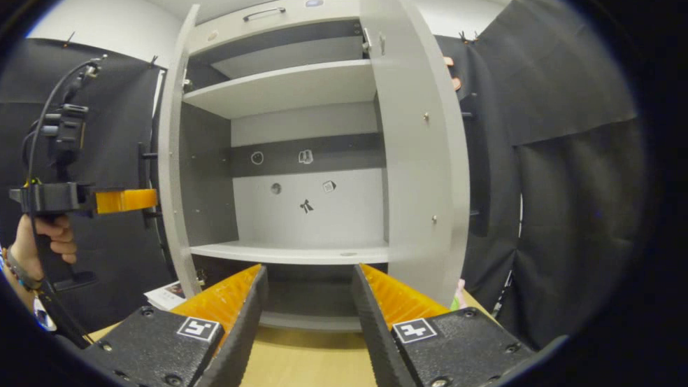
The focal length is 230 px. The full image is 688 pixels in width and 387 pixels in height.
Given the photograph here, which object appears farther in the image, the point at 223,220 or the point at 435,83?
the point at 223,220

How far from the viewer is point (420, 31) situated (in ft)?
0.42

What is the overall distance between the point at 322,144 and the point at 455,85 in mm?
771

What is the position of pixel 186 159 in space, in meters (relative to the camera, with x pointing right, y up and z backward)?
(-0.395, 0.095, -0.457)

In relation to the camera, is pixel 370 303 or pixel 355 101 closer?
pixel 370 303

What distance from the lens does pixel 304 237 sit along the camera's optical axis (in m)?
0.69

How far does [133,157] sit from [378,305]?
1.24m

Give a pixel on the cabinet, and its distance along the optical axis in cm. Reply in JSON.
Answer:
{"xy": [287, 89], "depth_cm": 47.8}

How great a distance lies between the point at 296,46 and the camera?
18.79 inches

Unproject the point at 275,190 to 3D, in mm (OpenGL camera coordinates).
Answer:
(-214, 9, -681)

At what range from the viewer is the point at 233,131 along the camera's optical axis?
663 millimetres

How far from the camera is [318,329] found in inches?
16.75

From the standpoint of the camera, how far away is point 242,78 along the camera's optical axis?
15.45 inches

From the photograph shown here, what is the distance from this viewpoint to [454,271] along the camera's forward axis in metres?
0.15

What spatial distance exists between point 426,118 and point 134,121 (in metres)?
1.27

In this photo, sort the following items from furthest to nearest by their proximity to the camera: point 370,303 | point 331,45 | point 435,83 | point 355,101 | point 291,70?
point 355,101, point 331,45, point 291,70, point 435,83, point 370,303

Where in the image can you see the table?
(301,378)

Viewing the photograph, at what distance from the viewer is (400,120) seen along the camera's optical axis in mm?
260

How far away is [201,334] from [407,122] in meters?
0.26
